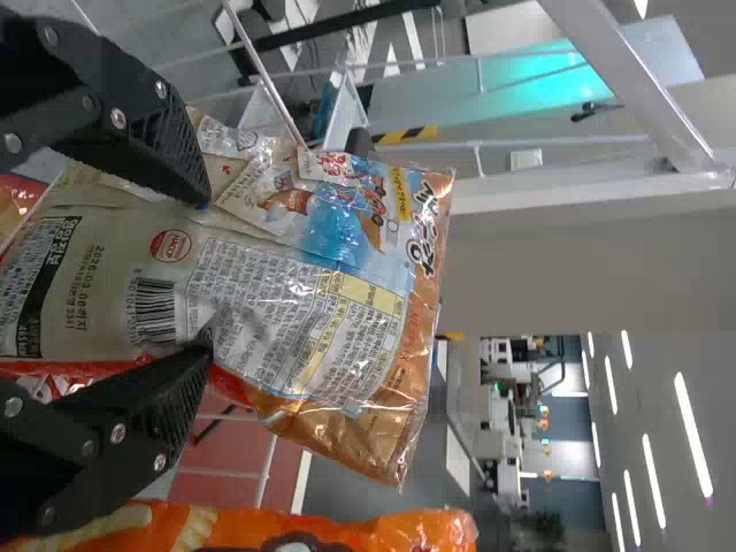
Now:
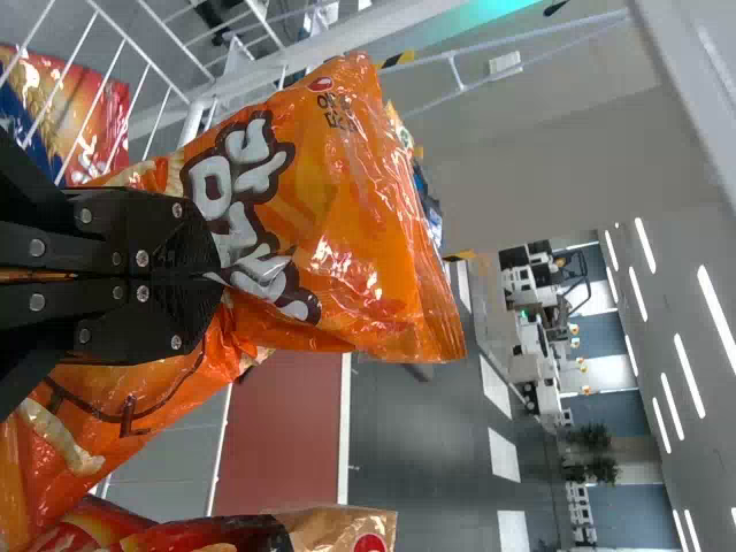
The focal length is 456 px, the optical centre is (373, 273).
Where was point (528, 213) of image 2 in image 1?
[526, 307]
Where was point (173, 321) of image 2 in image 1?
on the gripper
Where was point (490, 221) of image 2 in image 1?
[486, 308]
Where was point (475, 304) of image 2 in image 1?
[450, 372]
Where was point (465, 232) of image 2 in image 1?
[459, 315]
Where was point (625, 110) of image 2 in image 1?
[640, 230]
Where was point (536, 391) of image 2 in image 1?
[497, 469]
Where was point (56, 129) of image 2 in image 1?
hidden
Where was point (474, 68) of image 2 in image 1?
[496, 158]
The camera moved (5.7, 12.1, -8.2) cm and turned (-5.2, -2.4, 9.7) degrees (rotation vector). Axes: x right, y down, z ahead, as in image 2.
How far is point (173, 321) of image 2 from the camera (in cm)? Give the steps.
Same point in image 1: it moves with the camera, so can't triangulate
Depth ≈ 13.8 cm
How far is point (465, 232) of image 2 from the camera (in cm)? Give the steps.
Same point in image 1: (459, 315)
Lens distortion: small
Corrected for the turn = (459, 315) rotated by (5.2, 2.4, -9.7) degrees = (481, 257)
Parallax in y = 257 - 232 = 25 px
Pixels from centre = 257 - 273 = -16 px
Depth = (focal length * move down - pixels from centre * move ahead) / parallax = (456 * 12.1 - (-16) * (-8.2)) / 25 = (5517.6 - 131.2) / 25 = 5386.4 / 25 = 215.5 cm
